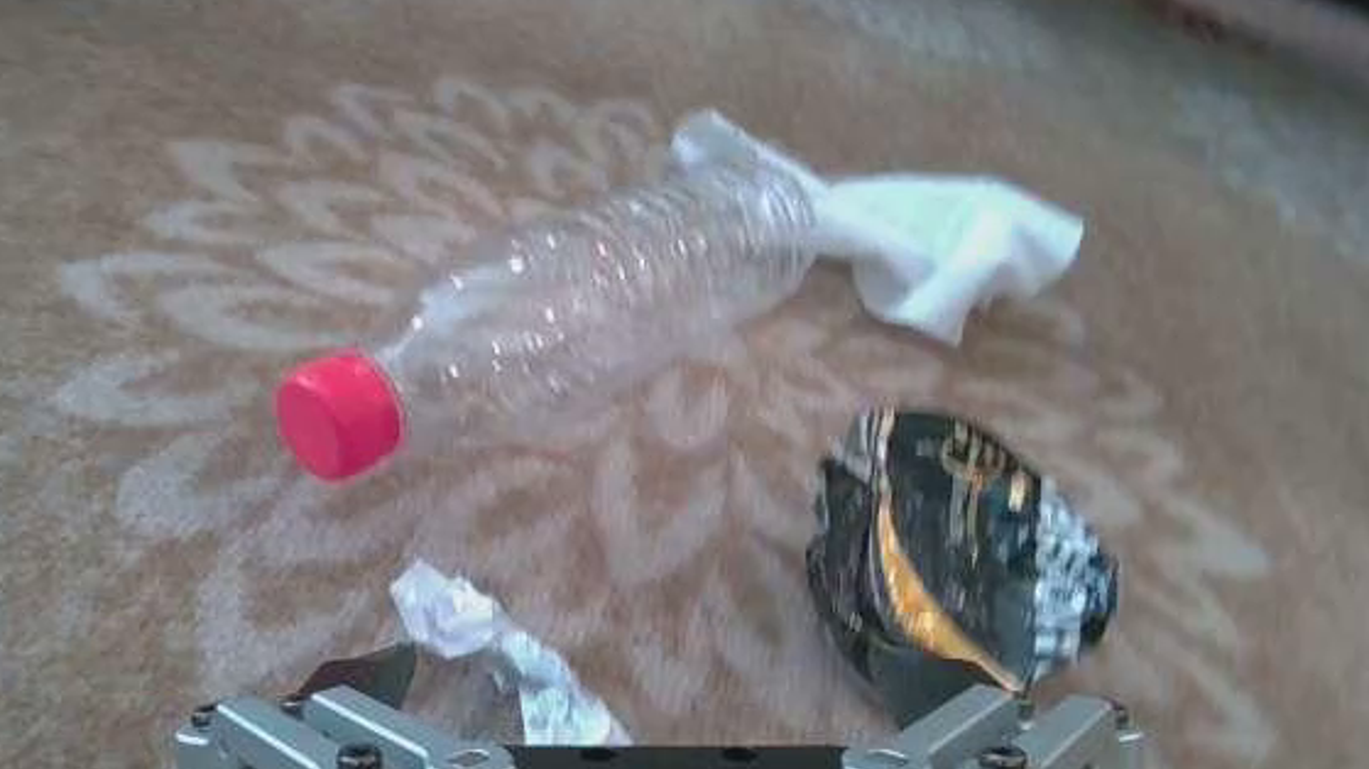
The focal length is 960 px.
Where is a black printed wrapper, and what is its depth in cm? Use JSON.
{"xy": [956, 571], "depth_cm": 27.3}
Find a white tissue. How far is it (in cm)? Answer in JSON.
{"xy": [934, 246], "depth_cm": 41.5}
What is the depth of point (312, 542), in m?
0.261
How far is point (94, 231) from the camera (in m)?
0.334
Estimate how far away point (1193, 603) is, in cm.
34.0
